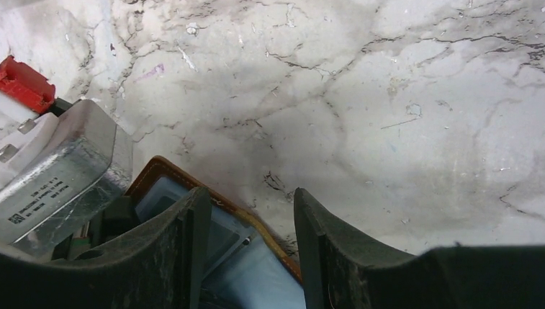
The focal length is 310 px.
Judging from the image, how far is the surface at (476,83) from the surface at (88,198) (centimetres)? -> 16.6
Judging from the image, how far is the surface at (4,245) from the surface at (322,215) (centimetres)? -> 10.0
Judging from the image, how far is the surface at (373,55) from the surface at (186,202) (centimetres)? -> 11.3
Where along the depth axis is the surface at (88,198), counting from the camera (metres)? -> 0.095
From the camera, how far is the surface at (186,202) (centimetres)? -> 11.9
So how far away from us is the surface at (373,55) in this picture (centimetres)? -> 15.6
